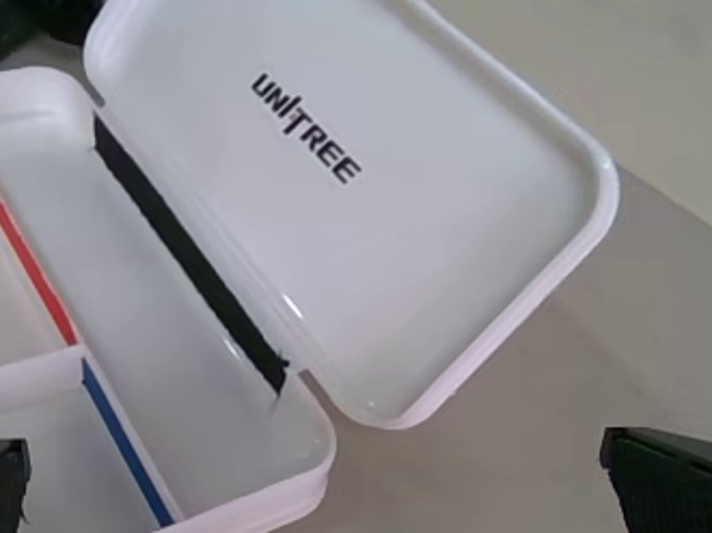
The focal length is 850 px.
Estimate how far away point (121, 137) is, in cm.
29.6
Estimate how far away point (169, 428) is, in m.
0.23
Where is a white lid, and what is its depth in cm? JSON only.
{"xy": [389, 225], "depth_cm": 22.7}
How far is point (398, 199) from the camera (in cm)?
22.7
